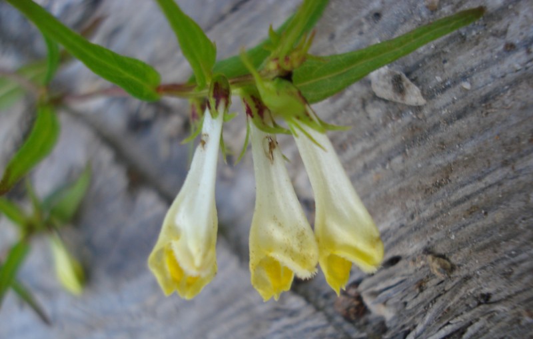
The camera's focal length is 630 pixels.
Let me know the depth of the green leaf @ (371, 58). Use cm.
4.7 cm
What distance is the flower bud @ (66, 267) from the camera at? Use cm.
7.8 cm
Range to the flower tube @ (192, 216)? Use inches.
1.8 in
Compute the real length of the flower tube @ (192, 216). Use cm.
1.6 cm
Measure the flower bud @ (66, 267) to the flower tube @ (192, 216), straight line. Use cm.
3.8 cm
